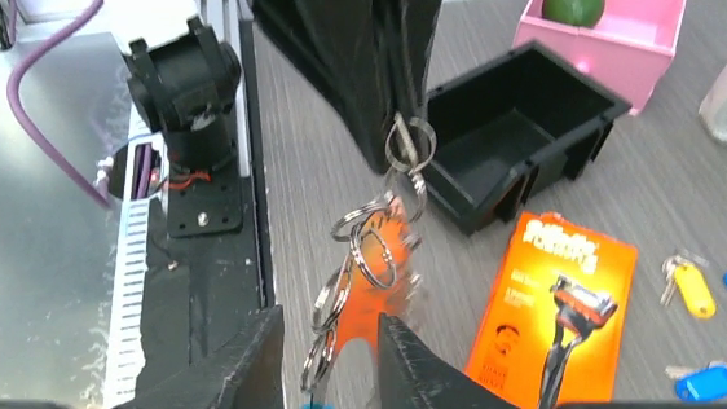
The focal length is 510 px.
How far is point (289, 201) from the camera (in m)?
0.492
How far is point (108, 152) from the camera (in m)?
0.534
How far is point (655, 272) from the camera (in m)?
0.434
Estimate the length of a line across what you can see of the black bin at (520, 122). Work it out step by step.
Real size ≈ 12.7 cm
Edge pixels: (477, 68), (551, 183)
Apparent size = √((551 - 477)² + (183 - 68)²) = 137 px
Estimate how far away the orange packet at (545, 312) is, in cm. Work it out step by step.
Real size ≈ 10.0 cm
Edge pixels: (492, 294), (620, 339)
Apparent size = √((620 - 492)² + (339 - 294)²) = 136 px
Depth = focal length · real size / apparent size = 510 · 10.0 / 136 = 37.5 cm
